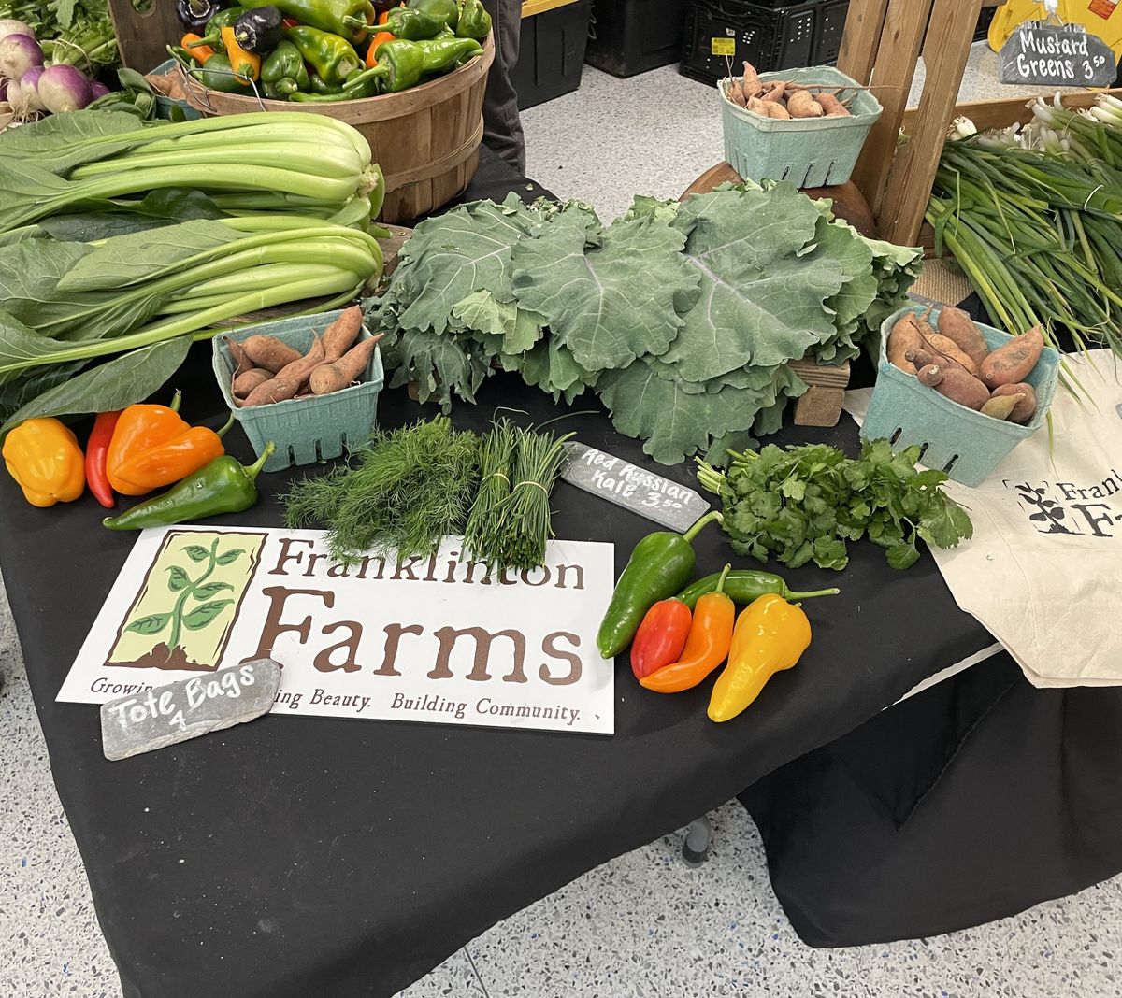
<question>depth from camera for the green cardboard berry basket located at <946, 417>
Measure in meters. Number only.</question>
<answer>0.936</answer>
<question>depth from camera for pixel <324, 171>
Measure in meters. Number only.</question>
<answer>1.096</answer>
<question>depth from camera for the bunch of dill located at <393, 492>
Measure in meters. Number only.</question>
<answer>0.927</answer>
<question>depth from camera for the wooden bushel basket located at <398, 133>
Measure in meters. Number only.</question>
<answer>1.228</answer>
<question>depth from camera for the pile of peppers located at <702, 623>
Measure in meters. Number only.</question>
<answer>0.832</answer>
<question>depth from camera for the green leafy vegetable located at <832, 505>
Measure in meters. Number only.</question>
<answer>0.914</answer>
